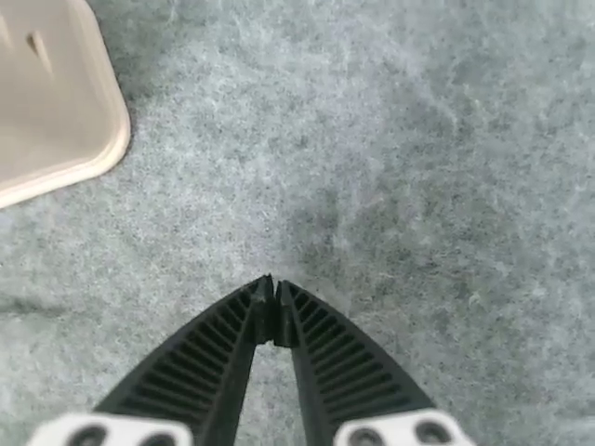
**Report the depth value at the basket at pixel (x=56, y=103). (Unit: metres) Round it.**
about 0.12m

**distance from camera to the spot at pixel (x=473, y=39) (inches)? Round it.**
about 6in

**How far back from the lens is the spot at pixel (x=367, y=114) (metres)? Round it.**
about 0.15m

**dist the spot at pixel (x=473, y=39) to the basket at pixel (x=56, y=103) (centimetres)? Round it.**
about 14cm

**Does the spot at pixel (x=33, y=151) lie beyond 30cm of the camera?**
no

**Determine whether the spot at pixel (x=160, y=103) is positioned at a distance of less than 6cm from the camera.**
no

